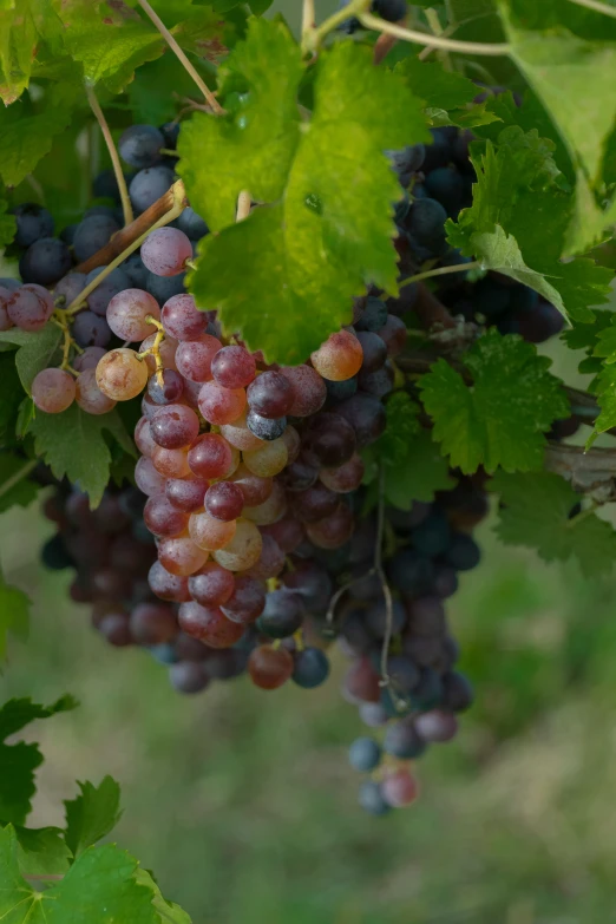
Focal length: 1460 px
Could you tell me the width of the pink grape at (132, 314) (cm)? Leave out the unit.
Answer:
1.8
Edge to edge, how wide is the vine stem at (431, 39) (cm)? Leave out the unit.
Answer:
0.3
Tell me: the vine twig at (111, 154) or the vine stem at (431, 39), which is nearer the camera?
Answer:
vine stem
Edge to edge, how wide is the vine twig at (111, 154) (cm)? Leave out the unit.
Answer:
0.3
